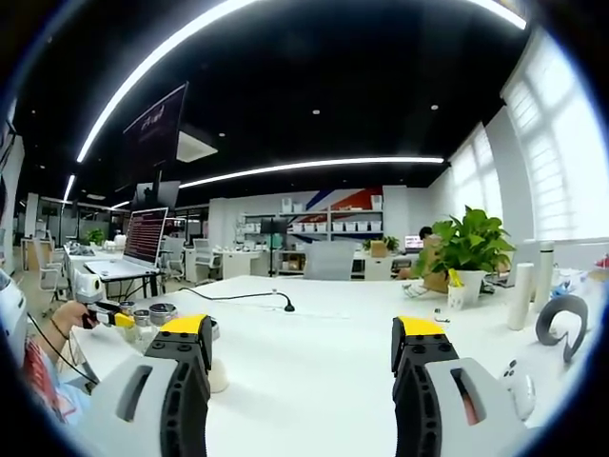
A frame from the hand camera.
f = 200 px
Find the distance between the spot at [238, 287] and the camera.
3.2 ft

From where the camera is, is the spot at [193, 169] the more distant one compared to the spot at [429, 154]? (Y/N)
Y

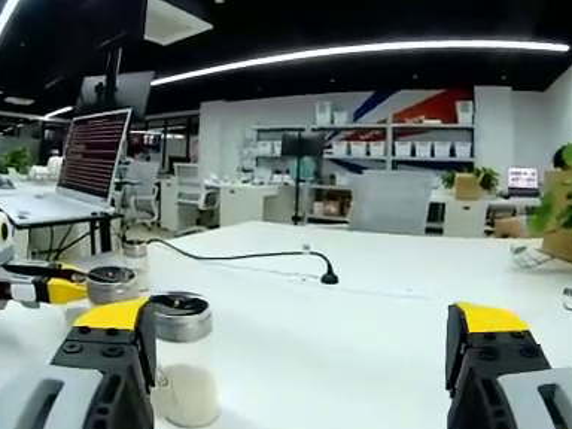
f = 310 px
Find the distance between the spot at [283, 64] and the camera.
15.0 ft

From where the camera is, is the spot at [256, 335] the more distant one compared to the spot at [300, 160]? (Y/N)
N

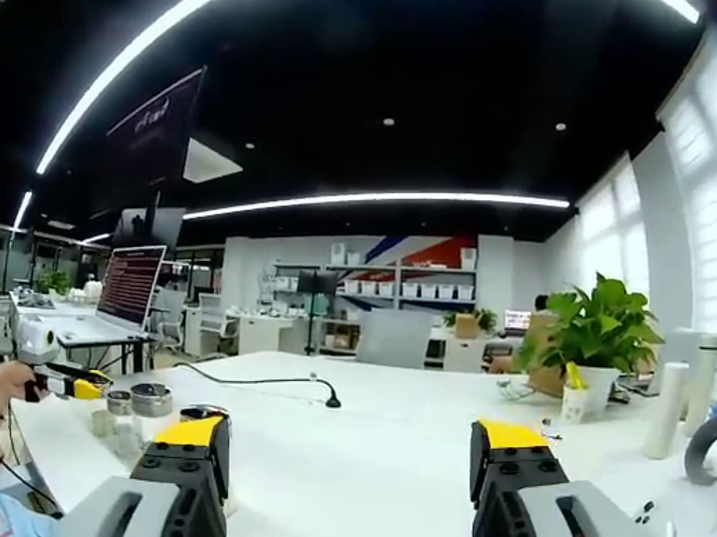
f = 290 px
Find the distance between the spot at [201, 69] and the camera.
1.9 ft

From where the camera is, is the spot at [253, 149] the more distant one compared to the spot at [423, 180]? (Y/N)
N

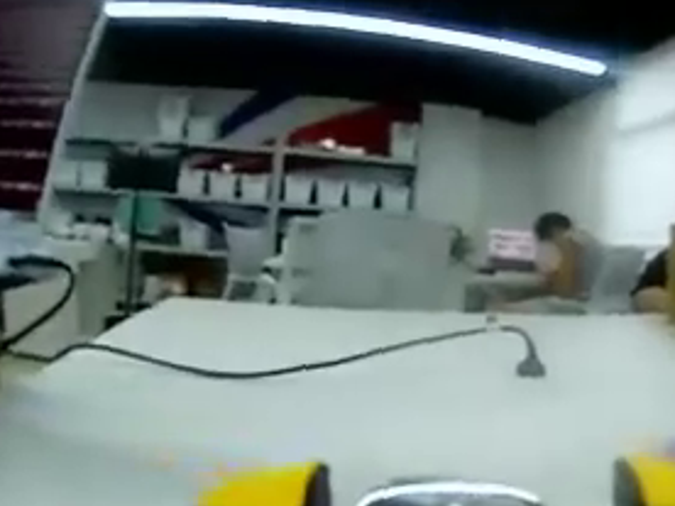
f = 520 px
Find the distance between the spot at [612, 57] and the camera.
12.5 ft

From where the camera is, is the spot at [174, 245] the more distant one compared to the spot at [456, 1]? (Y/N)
Y

